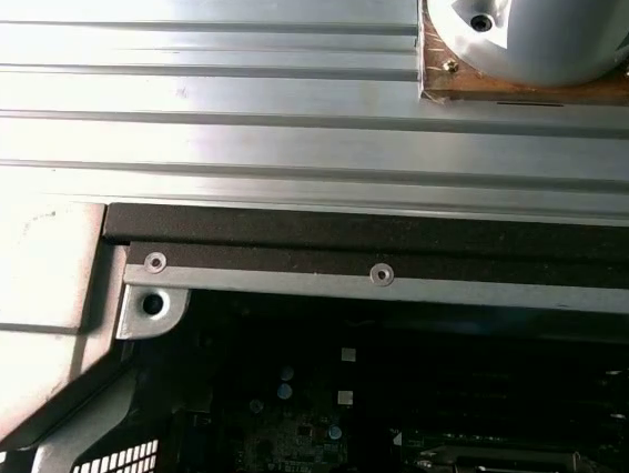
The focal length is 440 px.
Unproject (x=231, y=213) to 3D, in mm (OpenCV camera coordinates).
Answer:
(-18, -5, 99)

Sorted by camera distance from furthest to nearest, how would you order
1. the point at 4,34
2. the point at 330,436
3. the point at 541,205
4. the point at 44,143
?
1. the point at 4,34
2. the point at 44,143
3. the point at 541,205
4. the point at 330,436

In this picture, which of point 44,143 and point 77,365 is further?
point 44,143

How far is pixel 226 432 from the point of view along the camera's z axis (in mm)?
222

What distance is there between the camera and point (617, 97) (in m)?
0.29

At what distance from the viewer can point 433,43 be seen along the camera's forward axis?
306mm

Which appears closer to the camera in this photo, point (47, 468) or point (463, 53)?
point (47, 468)

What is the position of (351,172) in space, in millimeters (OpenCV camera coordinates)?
(24, -42, 292)

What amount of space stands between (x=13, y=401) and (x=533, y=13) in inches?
11.84

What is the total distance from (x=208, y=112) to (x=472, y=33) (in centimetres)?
18.2

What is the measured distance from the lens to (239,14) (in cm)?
33.4

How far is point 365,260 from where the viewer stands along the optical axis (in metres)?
0.10

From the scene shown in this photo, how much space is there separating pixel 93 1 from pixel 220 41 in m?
0.11

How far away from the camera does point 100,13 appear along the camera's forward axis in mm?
338

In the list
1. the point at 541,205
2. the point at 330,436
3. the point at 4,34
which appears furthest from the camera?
the point at 4,34

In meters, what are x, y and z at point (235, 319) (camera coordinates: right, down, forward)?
(-0.035, 0.037, 0.196)

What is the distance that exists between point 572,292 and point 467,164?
0.21m

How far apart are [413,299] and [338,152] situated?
0.705ft

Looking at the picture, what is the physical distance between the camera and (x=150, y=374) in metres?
0.12

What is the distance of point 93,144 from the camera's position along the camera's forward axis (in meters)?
0.30

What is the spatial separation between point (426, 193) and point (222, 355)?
169 millimetres

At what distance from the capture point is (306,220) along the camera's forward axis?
0.319 ft

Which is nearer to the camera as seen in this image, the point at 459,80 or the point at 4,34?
the point at 459,80
